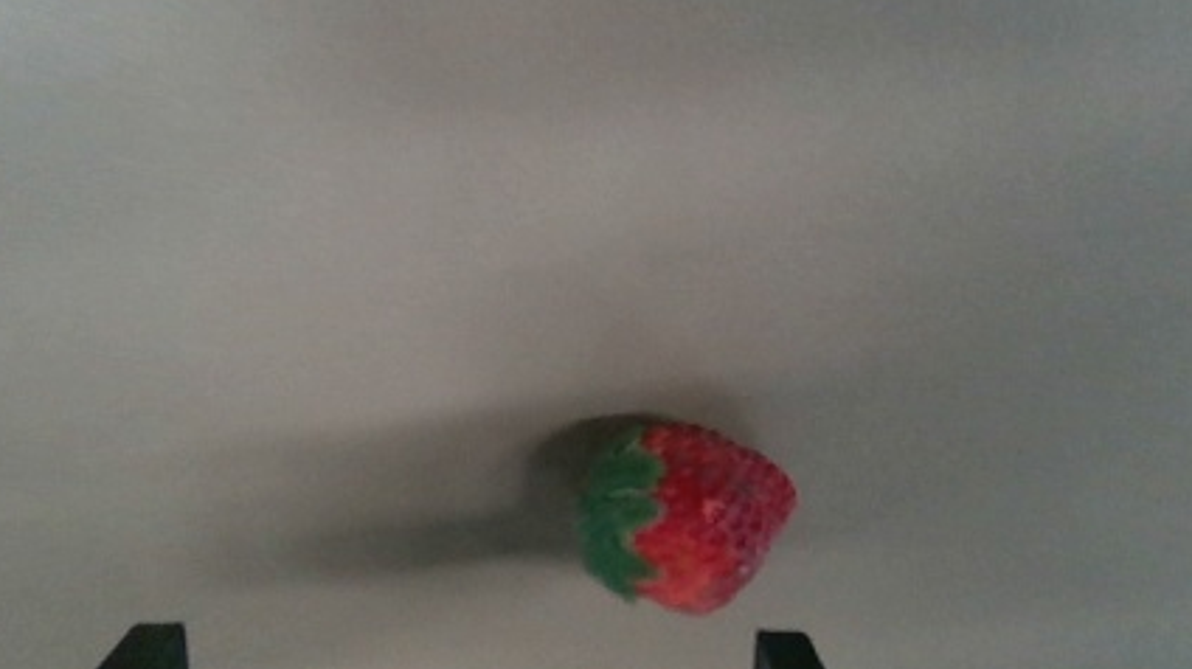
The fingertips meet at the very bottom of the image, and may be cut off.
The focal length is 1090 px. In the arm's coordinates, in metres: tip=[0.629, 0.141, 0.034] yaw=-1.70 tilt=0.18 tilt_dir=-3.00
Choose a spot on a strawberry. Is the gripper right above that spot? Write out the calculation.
Strawberry: pixel (687, 507)
Spot straight below the gripper: (481, 524)
Offset right in the picture ≈ 0.033 m
Offset up in the picture ≈ 0.016 m
Picture right, in the arm's axes = (cos(yaw), sin(yaw)) = (cos(-1.70), sin(-1.70)) = (-0.129, -0.992)
Picture up, in the arm's axes = (-sin(yaw), cos(yaw)) = (0.992, -0.129)
Move = offset right × picture right + offset up × picture up = 0.033 × (-0.129, -0.992) + 0.016 × (0.992, -0.129) = (0.012, -0.035) m
Goal = tip + move = (0.629, 0.141) + (0.012, -0.035) = (0.641, 0.106) m
Distance to move = √(0.012² + (-0.035)²) = 0.037 m
Lined up (within 0.02 m)? 0.037 ≥ 0.02, so no
